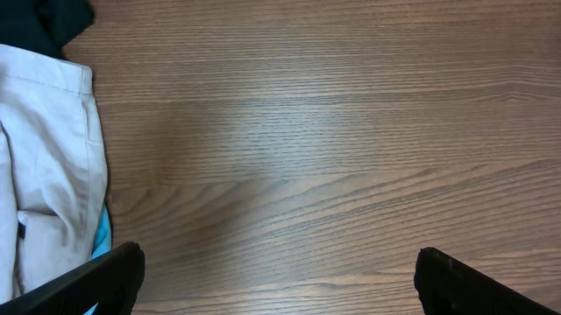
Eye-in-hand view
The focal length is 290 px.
How much up-down offset separates the black garment at pixel (41,23) from the TCP's approach line in the tool frame? Round it.
up by 0.07 m
What's the horizontal offset of the black garment at pixel (41,23) from the tool tip in this view? Round it.
left by 0.22 m
How far ahead along the tool axis is the black garment at pixel (41,23) from the TCP? Round it.
0.21 m
